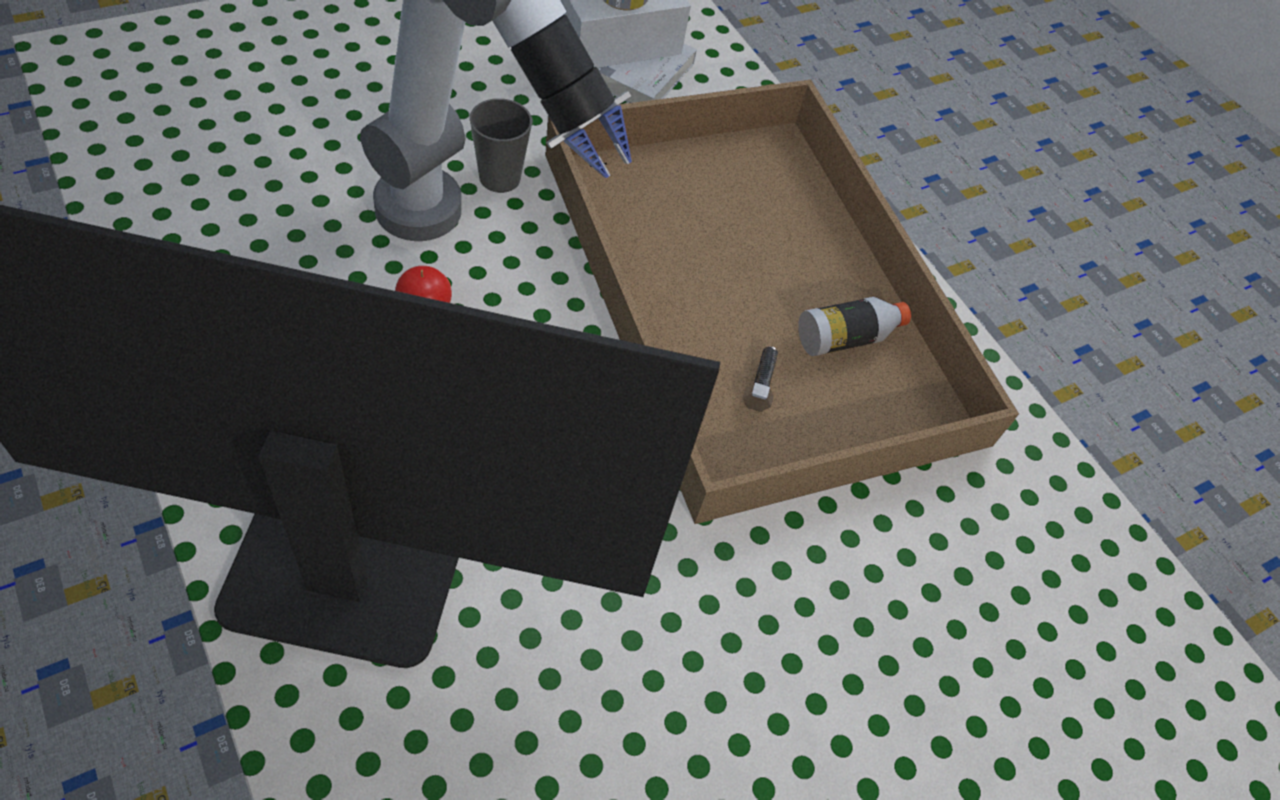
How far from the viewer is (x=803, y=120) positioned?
151.3 centimetres

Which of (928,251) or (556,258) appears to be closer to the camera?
(556,258)

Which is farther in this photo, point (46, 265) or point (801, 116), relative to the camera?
point (801, 116)

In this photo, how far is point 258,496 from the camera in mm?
932

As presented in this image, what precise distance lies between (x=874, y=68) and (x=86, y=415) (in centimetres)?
253.0

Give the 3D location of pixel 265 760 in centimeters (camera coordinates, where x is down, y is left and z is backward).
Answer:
(33.6, 34.9, -94.7)

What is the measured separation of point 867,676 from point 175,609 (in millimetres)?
1286

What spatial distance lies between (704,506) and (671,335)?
265 mm

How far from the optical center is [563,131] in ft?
3.257

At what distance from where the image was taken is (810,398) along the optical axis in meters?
1.255

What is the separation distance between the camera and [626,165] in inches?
56.72

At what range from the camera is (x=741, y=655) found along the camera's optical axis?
1063 mm

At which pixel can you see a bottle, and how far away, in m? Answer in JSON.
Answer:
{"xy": [850, 324], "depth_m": 1.259}

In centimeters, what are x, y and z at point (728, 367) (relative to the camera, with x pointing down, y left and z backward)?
(-4.0, -11.0, -126.6)

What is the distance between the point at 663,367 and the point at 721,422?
0.562 metres

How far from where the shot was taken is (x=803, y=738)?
1.023 metres

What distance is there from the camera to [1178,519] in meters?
2.176

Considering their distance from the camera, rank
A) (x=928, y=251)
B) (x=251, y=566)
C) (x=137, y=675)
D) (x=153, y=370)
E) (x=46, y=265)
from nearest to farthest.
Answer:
(x=46, y=265)
(x=153, y=370)
(x=251, y=566)
(x=137, y=675)
(x=928, y=251)

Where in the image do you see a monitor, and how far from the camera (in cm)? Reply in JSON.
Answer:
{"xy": [340, 427], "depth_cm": 80.2}
